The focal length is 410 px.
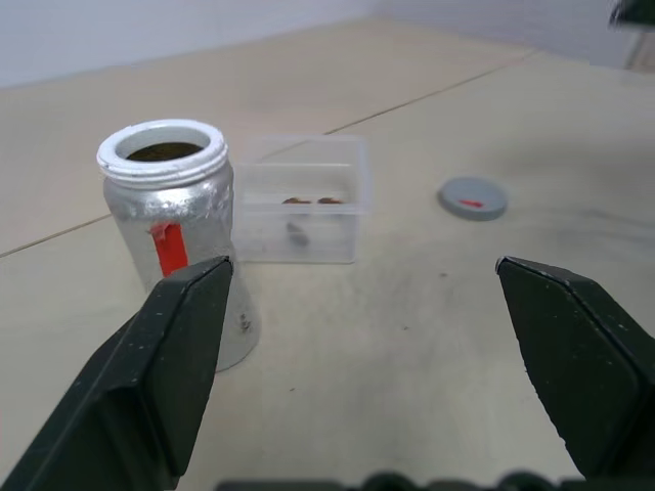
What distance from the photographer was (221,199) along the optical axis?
0.156m

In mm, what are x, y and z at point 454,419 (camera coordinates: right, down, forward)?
(57, 78, 181)

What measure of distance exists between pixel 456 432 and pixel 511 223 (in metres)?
0.173

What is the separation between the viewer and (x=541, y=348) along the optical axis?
8.3cm

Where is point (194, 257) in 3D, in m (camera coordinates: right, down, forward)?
(-0.052, 0.004, 0.157)

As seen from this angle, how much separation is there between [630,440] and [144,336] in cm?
7.9

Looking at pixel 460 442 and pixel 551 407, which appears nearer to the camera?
pixel 551 407

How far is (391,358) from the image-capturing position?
0.207 m

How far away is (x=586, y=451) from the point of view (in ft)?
0.227

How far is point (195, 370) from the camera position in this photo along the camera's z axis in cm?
7.6

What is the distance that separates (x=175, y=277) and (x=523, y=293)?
0.077m

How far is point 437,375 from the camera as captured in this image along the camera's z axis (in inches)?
7.81

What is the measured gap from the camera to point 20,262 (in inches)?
10.40

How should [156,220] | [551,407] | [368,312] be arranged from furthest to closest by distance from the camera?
1. [368,312]
2. [156,220]
3. [551,407]

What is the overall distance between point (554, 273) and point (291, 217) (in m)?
0.198

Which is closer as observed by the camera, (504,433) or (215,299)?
(215,299)

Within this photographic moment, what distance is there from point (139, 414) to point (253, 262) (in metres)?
0.204

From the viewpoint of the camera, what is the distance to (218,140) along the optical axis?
0.157 m

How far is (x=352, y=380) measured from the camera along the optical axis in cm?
19.7

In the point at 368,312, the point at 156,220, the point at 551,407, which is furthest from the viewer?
the point at 368,312

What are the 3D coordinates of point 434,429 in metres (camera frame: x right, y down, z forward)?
(0.047, 0.081, 0.177)

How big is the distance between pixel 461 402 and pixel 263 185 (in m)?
0.225

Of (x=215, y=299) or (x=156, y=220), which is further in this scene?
(x=156, y=220)
